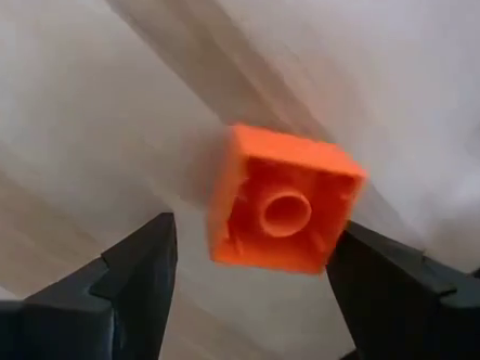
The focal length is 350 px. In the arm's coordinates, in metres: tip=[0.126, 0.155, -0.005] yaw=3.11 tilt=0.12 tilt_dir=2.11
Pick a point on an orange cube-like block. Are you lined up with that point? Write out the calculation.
Orange cube-like block: at (285, 196)
Spot straight below the gripper: (254, 226)
Error right in the image: about 0.004 m
Error up in the image: about 0.021 m
Image right, in the arm's axes = (cos(yaw), sin(yaw)) = (cos(3.11), sin(3.11)) = (-1.000, 0.032)
Image up, in the arm's axes = (-sin(yaw), cos(yaw)) = (-0.032, -1.000)
Move = error right * image right + error up * image up = 0.004 * (-1.000, 0.032) + 0.021 * (-0.032, -1.000) = (-0.005, -0.021) m
Goal = tip + move = (0.126, 0.155) + (-0.005, -0.021) = (0.121, 0.134) m
Length of the move = sqrt((-0.005)^2 + (-0.021)^2) = 0.022 m
Lined up (within 0.02 m)? 0.022 >= 0.02, so no
